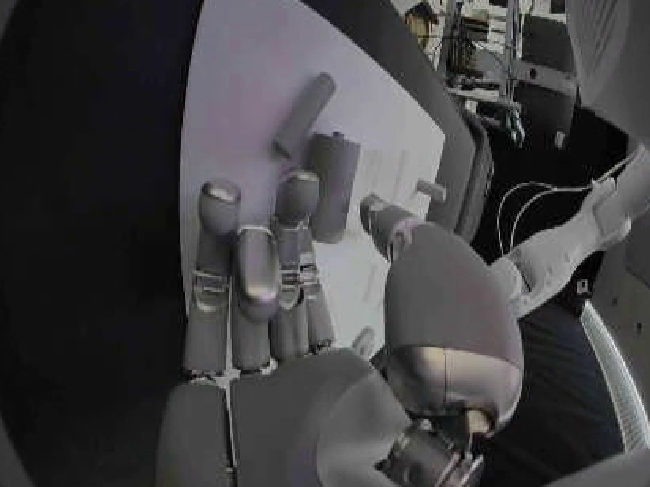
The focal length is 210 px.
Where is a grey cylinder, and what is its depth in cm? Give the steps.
Pixel: (295, 126)
Edge pixels: (281, 152), (329, 74)
Size in pixels = √((329 − 281)² + (152 − 74)²) = 92 px
Physical size ≈ 5.2 cm
Distance = focal length × physical size / size in pixels = 210 × 5.2 / 92 = 11.9 cm
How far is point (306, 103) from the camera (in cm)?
11.9
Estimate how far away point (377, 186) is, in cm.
21.8
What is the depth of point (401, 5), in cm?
25.2
